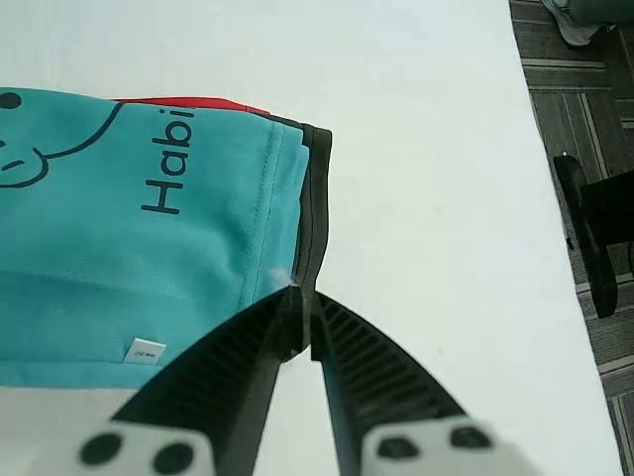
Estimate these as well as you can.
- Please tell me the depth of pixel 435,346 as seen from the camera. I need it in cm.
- 31.7 centimetres.
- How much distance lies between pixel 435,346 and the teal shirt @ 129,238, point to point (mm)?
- 215 millimetres.
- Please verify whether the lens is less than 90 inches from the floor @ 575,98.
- Yes.
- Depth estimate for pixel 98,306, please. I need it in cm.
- 19.5 centimetres.
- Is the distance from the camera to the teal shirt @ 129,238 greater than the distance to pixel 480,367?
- No.
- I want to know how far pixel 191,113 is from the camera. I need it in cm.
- 23.0 centimetres.
